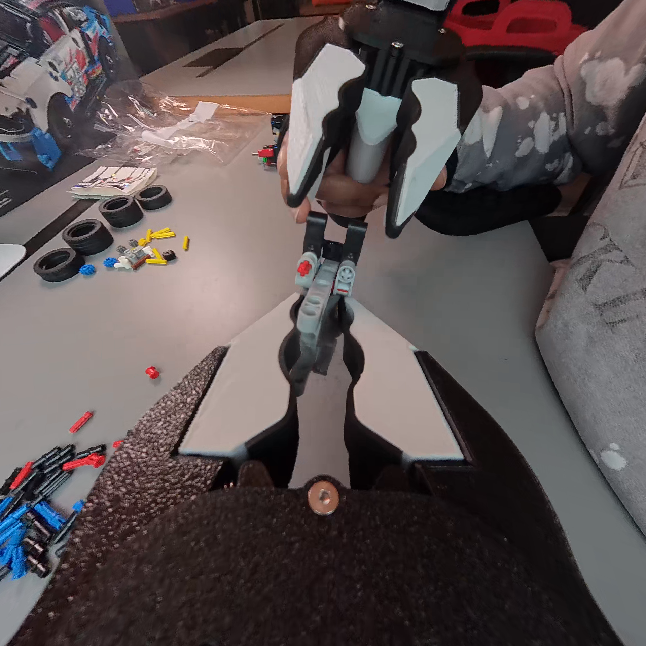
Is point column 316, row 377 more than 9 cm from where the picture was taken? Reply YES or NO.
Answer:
YES
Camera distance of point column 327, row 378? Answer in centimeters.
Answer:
21.2 cm or so.
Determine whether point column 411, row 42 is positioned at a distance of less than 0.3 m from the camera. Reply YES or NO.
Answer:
YES
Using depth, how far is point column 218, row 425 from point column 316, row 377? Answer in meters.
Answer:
My estimate is 0.146 m.
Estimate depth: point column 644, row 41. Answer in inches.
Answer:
It's roughly 7.9 in from the lens.
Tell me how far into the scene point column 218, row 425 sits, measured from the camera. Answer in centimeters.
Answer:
The depth is 6.9 cm.
